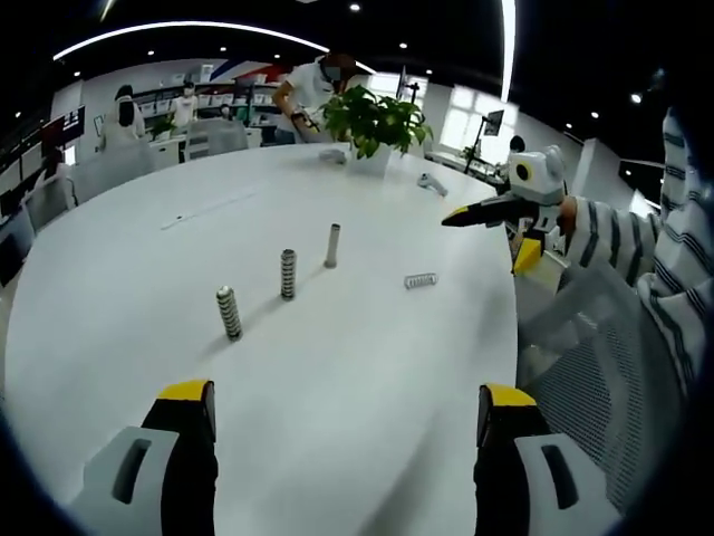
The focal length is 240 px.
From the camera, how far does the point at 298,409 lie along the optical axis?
0.527ft

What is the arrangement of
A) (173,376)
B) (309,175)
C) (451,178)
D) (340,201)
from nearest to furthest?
(173,376) < (340,201) < (309,175) < (451,178)

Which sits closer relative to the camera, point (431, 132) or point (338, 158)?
point (431, 132)

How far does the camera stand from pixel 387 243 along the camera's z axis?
0.393 metres

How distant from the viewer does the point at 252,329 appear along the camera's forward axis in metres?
0.212

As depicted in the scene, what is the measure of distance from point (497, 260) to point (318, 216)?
1.247 feet

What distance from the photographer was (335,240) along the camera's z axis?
11.36 inches

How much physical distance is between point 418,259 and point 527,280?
42.12 inches

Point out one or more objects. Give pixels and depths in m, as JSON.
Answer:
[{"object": "potted plant", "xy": [374, 125], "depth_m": 0.653}]

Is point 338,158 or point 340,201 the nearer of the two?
point 340,201

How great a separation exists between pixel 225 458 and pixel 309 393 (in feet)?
0.290

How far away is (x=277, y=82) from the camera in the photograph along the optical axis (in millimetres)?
4101

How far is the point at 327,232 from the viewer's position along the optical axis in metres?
0.387

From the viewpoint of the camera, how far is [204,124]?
183.4 cm

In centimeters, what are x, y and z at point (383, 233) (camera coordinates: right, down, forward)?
(5.8, -8.1, 41.9)

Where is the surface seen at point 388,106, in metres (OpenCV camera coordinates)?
(0.125, -0.567, 0.621)

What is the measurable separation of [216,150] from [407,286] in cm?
247.5

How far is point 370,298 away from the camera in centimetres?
27.7
